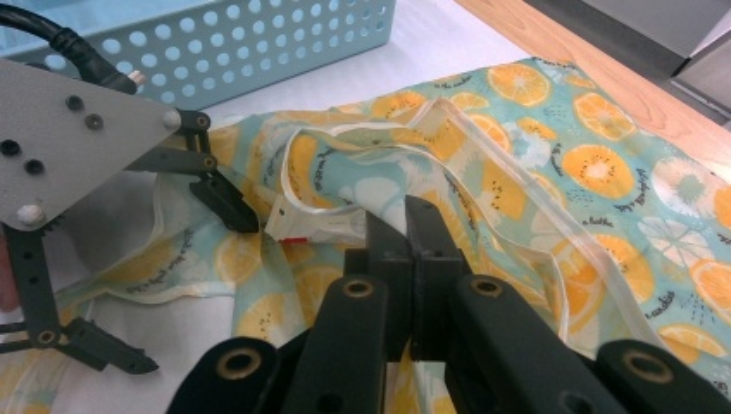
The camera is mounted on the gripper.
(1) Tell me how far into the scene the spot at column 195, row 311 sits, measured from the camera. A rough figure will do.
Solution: 0.21 m
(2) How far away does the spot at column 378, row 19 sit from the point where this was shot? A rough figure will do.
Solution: 0.31 m
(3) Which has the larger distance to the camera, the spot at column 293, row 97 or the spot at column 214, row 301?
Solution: the spot at column 293, row 97
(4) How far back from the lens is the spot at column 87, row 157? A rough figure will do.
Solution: 0.14 m
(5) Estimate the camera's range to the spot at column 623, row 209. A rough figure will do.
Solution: 0.24 m
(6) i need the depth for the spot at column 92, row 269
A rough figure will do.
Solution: 0.22 m
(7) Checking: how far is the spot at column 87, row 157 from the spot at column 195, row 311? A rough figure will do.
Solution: 0.10 m
